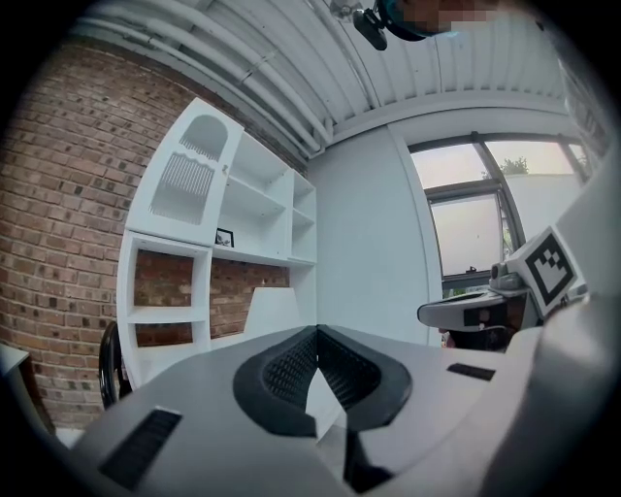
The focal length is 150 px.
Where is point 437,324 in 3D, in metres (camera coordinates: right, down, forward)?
(0.138, 0.083, 0.122)

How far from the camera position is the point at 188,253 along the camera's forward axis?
1.598 feet

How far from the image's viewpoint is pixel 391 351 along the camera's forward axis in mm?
62

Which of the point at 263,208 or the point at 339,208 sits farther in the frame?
the point at 339,208

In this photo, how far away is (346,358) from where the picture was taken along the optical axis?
7.1 centimetres

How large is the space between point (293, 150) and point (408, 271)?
1.712m

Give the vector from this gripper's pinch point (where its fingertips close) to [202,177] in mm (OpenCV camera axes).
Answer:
(-420, -324, 332)

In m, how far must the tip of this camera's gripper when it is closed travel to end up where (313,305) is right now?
0.929

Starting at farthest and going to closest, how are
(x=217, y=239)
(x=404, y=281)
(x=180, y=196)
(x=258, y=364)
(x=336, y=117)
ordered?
(x=336, y=117), (x=404, y=281), (x=217, y=239), (x=180, y=196), (x=258, y=364)

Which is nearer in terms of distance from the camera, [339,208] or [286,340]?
[286,340]

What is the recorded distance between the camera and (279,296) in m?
0.493

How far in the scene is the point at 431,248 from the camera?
2.888ft

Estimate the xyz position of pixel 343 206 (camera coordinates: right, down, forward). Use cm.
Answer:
(28.9, -40.4, 133.0)

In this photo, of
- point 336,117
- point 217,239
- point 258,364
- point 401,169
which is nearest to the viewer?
point 258,364

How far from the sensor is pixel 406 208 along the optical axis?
3.360 ft

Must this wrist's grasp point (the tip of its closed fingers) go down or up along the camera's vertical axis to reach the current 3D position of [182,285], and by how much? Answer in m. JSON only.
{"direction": "down", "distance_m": 0.126}

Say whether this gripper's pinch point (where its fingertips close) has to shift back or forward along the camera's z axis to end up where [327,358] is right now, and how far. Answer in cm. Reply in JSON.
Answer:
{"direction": "back", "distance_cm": 2.1}

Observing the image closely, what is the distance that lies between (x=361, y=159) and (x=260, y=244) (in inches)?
50.17

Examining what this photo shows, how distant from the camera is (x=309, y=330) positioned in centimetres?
9.9

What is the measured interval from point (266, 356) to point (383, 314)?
1.154 meters

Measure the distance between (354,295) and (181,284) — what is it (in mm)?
1138

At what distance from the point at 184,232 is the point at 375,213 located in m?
1.239

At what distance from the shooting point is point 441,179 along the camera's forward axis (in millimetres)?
1109

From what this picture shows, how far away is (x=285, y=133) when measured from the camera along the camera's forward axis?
3.991 ft

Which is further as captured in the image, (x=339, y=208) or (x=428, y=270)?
(x=339, y=208)

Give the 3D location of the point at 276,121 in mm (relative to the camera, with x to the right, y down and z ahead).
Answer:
(-335, -1183, 1087)

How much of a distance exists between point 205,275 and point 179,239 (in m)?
0.152
